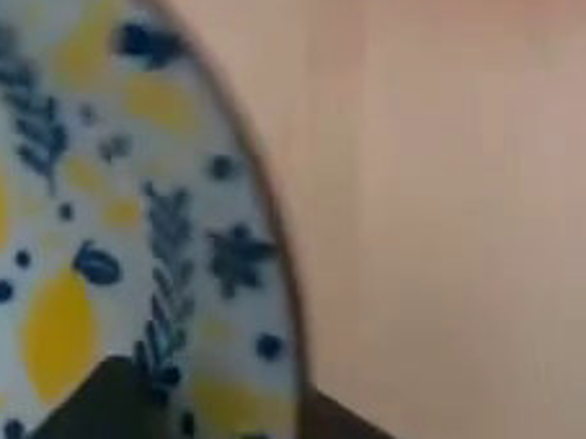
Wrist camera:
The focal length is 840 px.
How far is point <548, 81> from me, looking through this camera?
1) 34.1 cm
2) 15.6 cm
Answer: 2) 15.6 cm
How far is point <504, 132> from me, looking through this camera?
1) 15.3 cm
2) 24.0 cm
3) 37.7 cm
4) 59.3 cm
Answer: 1) 15.3 cm
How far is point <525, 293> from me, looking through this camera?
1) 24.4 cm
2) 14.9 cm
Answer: 2) 14.9 cm
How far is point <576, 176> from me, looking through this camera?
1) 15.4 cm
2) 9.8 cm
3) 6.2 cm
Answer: 1) 15.4 cm
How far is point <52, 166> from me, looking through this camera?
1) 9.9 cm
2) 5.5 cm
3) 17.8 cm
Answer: 1) 9.9 cm
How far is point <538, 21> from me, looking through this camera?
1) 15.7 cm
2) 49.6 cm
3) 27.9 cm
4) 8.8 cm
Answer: 1) 15.7 cm
